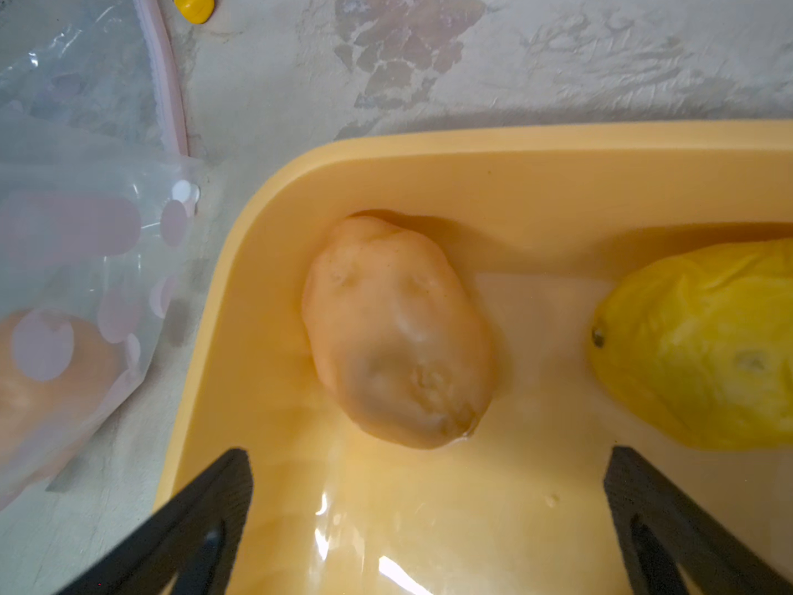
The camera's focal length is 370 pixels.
Question: which one closer to gripper, the tan potato seen at (x=398, y=330) or the yellow potato seen at (x=778, y=341)?
Answer: tan potato

